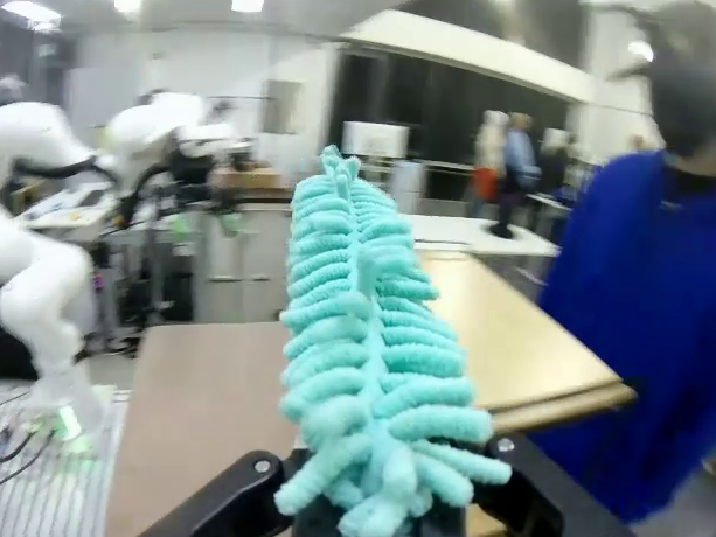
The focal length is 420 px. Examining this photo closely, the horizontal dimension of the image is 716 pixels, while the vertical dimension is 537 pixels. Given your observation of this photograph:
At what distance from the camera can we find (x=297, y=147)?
621.5 centimetres

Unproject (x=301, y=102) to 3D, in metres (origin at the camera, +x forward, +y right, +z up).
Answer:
(6.019, -0.849, 2.534)

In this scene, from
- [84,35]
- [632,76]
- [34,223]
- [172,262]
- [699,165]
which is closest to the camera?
[699,165]

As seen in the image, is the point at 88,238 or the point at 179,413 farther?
the point at 88,238

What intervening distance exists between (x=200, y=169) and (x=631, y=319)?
741 millimetres

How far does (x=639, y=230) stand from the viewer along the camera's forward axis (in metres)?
0.56

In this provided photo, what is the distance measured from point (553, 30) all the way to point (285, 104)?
15.526 ft

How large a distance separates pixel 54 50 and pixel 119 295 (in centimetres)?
419.2

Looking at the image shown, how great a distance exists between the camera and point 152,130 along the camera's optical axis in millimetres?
667

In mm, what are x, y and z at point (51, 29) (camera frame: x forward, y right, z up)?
(3695, -3891, 3096)

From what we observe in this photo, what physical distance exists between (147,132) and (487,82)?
7225 mm

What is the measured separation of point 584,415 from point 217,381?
716 millimetres

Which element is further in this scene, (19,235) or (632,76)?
(632,76)

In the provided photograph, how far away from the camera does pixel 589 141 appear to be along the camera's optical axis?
652.3 cm

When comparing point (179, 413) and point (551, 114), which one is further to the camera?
point (551, 114)

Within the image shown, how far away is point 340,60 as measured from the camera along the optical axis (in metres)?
6.05

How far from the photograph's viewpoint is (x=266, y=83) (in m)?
5.66

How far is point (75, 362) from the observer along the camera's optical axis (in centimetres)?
72.9

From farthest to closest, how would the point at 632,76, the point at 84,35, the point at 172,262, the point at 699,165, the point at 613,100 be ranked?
the point at 613,100 → the point at 632,76 → the point at 84,35 → the point at 172,262 → the point at 699,165

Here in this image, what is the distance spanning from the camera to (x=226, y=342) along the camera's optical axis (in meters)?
0.97

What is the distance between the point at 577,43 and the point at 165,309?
7.52 metres

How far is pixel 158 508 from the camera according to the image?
51.1cm

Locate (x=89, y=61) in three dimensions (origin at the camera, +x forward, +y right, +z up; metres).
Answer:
(4.307, -3.565, 2.798)
